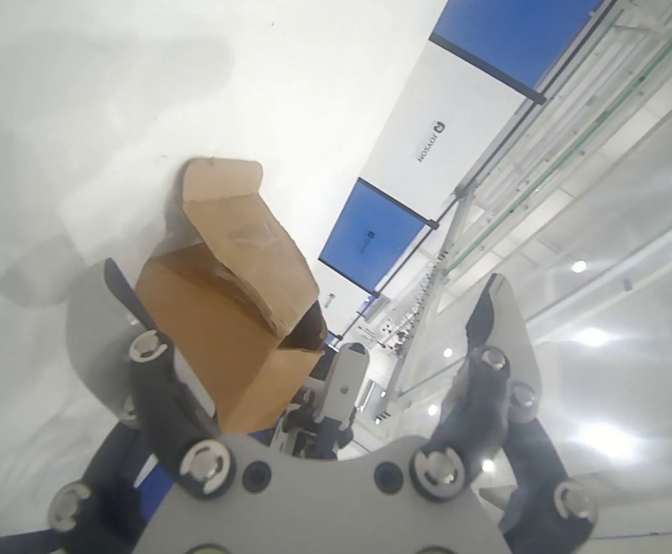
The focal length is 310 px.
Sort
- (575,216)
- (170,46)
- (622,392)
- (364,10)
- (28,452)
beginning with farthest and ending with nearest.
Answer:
(575,216) → (622,392) → (364,10) → (28,452) → (170,46)

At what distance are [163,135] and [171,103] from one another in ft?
0.041

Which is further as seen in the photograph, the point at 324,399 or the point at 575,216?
the point at 575,216

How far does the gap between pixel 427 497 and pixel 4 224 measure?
0.127m

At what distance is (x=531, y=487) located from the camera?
73 mm

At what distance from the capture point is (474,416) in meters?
0.074

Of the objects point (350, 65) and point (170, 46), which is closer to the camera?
point (170, 46)

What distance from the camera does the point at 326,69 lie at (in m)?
0.202

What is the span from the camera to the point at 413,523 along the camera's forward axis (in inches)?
2.18

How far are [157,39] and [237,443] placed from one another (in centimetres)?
11.6

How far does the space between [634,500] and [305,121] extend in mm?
5654

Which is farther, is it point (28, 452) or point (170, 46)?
point (28, 452)

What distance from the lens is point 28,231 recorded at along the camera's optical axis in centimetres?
8.8

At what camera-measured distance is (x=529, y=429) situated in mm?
82

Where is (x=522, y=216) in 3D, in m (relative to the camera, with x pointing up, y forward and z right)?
(0.993, 5.073, 3.062)

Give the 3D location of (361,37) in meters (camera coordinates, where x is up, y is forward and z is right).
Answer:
(0.176, 0.217, 0.019)

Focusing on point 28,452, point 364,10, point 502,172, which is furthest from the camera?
point 502,172

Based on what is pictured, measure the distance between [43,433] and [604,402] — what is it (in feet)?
17.344

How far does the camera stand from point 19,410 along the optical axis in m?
0.131

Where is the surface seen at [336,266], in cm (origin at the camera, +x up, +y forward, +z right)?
(13.5, 413.2, 1.3)

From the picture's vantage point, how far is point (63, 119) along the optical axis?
0.255ft

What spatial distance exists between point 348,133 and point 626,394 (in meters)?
5.007

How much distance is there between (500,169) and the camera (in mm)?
5286
